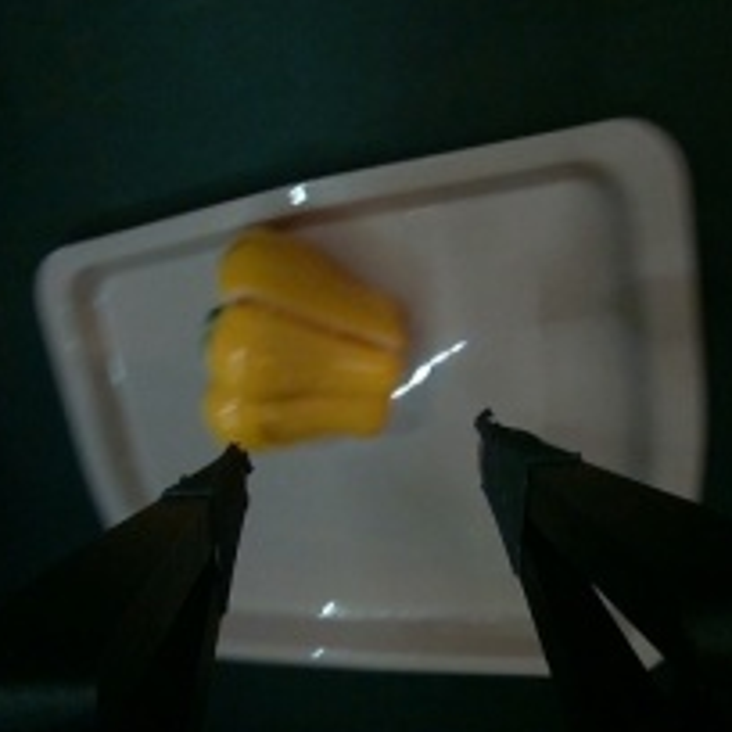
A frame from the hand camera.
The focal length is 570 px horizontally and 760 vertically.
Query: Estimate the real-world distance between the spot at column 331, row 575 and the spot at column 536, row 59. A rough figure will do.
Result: About 7 in.
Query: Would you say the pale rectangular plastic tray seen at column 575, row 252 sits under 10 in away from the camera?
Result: Yes.
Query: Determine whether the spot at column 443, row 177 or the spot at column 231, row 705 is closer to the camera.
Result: The spot at column 443, row 177 sits closer.
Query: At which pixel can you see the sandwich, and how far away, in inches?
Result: I can't spot any sandwich.
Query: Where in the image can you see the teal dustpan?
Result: No teal dustpan in view, so I can't say.
